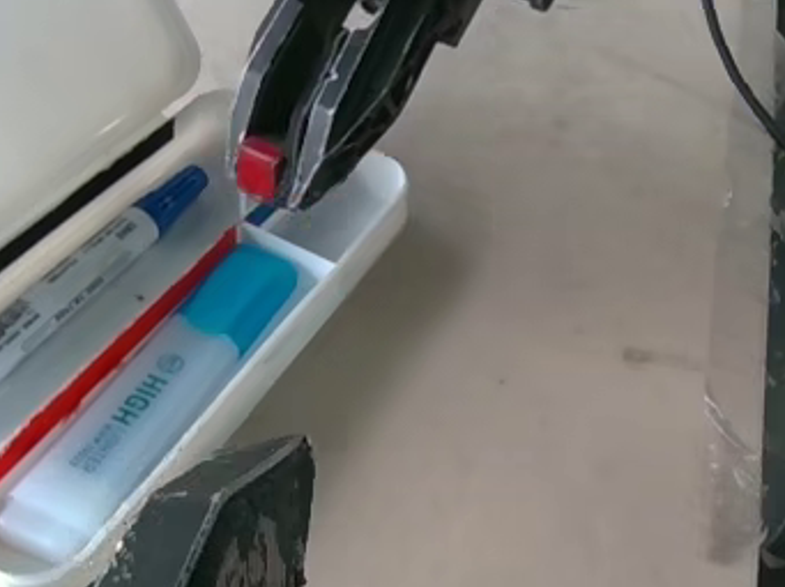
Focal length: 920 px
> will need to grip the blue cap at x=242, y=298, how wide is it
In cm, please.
2.4 centimetres
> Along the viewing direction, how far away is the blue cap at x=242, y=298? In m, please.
0.276 metres
